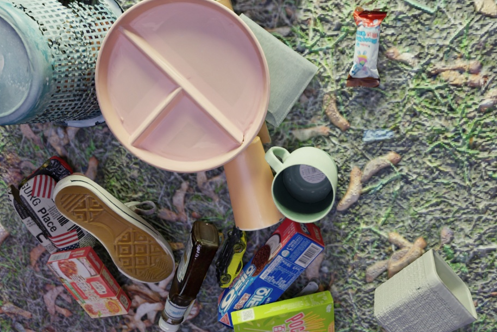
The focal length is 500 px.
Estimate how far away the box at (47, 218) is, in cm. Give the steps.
Opposite edges: (30, 178), (78, 247)
Physical size: about 13.9 cm
Size in the image = sqrt((78 - 30)^2 + (247 - 178)^2) = 84 px
Distance = focal length * physical size / size in the image = 500 * 13.9 / 84 = 82.7 cm
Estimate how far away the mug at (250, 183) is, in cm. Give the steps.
Opposite edges: (254, 137), (276, 224)
Physical size: about 12.9 cm
Size in the image = sqrt((276 - 254)^2 + (224 - 137)^2) = 90 px
Distance = focal length * physical size / size in the image = 500 * 12.9 / 90 = 71.7 cm
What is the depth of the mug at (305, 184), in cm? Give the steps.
Opposite edges: (303, 146), (303, 222)
Physical size: about 10.6 cm
Size in the image = 222 - 146 = 76 px
Distance = focal length * physical size / size in the image = 500 * 10.6 / 76 = 69.7 cm
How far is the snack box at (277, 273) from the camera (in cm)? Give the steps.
Opposite edges: (314, 224), (221, 323)
Physical size: about 21.1 cm
Size in the image = sqrt((314 - 221)^2 + (323 - 224)^2) = 136 px
Distance = focal length * physical size / size in the image = 500 * 21.1 / 136 = 77.6 cm
